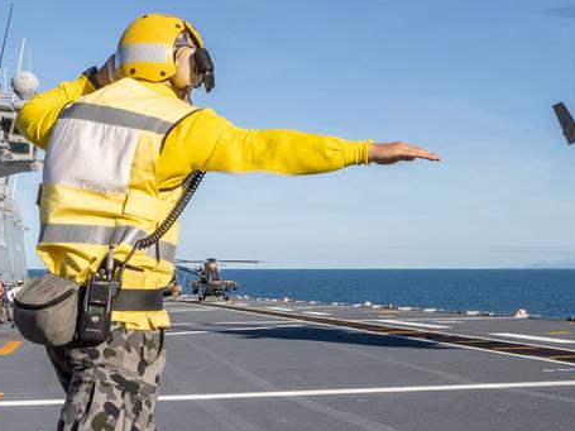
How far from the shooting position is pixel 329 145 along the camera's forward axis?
3438mm

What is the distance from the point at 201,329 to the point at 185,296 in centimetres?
3570

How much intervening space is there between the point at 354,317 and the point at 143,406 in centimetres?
2678

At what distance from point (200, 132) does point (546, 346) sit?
50.7 ft

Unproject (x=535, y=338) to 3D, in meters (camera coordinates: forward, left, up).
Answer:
(20.34, -5.60, -2.80)

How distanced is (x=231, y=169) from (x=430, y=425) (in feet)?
18.2

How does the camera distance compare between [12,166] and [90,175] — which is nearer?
[90,175]

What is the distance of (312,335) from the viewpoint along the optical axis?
22.3 m

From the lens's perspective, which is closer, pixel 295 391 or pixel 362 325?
pixel 295 391

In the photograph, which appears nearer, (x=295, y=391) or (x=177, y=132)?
(x=177, y=132)

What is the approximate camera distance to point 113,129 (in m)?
3.64

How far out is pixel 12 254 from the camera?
53.3 m

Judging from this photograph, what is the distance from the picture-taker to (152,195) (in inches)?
144

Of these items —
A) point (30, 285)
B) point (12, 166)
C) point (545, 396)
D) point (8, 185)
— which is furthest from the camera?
point (8, 185)

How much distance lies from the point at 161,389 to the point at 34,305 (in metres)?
9.61

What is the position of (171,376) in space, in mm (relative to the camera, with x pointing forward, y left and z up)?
(14091, 1618, -2335)

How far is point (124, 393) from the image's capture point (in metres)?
3.60

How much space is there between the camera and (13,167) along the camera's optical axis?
44713 millimetres

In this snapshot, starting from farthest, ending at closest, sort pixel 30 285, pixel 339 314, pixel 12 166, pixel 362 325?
pixel 12 166, pixel 339 314, pixel 362 325, pixel 30 285

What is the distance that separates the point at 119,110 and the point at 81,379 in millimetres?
1008

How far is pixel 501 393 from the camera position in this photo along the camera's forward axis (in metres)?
10.7

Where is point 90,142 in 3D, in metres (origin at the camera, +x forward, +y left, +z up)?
(3.66, 0.72, 0.28)

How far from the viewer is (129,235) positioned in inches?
142
